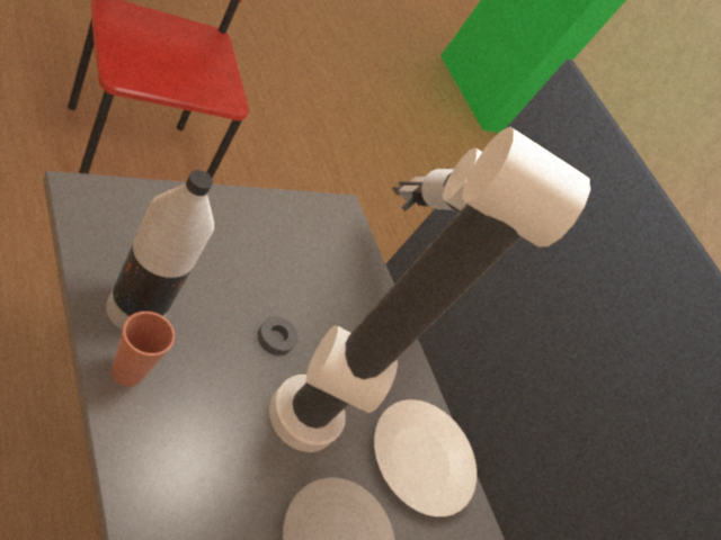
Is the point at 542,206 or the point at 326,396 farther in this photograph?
the point at 326,396

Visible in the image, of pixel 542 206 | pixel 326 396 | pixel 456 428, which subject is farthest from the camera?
pixel 456 428

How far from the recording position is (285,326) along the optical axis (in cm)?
116.0

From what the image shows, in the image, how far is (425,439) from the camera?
118.6 centimetres

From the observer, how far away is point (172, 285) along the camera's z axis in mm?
955

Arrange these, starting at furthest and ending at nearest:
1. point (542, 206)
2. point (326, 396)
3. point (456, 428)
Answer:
point (456, 428) → point (326, 396) → point (542, 206)

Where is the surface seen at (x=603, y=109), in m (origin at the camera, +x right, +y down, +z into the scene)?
(0.473, -0.313, 1.299)

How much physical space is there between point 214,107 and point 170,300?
1.161 meters

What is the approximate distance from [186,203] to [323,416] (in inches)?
15.16

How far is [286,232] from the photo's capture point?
4.341 feet

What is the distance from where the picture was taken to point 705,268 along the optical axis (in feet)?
3.723

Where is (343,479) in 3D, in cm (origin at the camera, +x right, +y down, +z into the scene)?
(-2.7, 32.6, 104.5)

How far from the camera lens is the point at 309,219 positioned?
1.376 metres

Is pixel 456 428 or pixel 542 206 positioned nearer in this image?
pixel 542 206

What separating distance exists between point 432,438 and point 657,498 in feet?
1.403

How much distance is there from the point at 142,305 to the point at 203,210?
0.199m

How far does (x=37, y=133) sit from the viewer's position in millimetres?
2228

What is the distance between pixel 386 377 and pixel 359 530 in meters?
0.256

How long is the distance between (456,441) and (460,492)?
94 mm

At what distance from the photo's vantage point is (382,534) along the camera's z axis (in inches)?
40.42

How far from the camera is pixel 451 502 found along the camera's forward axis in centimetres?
112.1

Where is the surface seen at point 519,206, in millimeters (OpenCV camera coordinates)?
(166, -66, 696)
